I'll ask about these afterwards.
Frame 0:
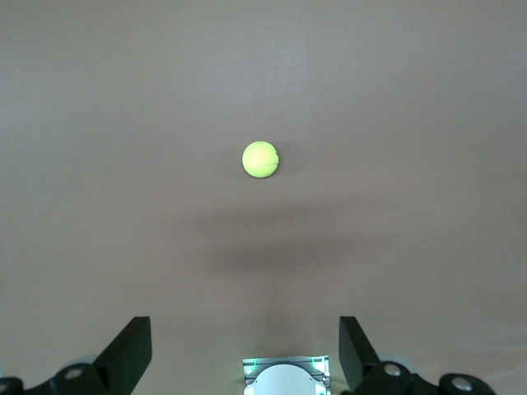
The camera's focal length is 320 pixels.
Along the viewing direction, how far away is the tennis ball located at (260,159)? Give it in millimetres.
Its depth is about 574 millimetres.
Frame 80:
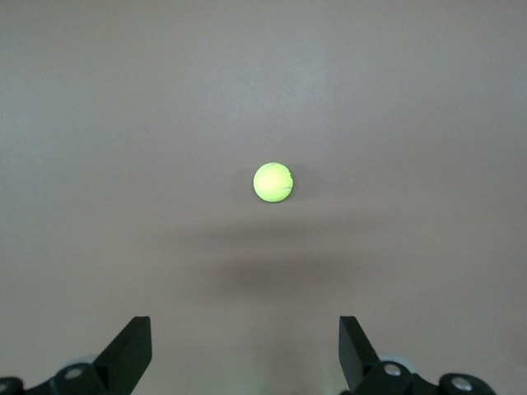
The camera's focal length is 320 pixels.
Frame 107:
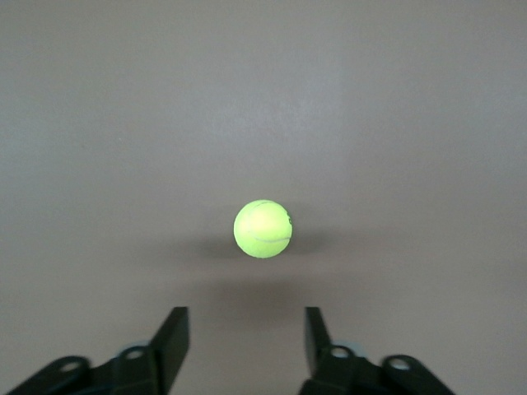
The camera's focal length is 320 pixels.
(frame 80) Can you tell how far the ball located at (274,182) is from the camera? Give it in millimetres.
It's 525 millimetres away.
